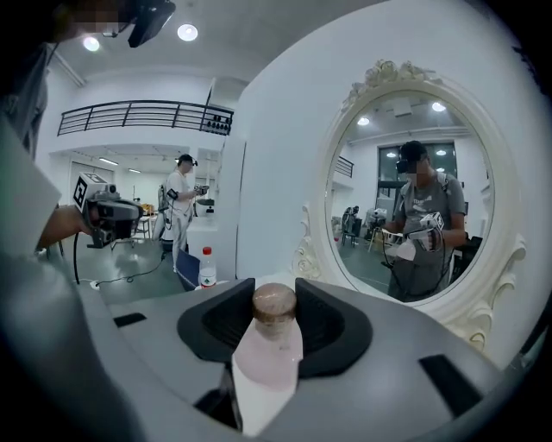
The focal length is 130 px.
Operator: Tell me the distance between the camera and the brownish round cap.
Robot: 9.4 centimeters
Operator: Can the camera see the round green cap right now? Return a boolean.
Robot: false
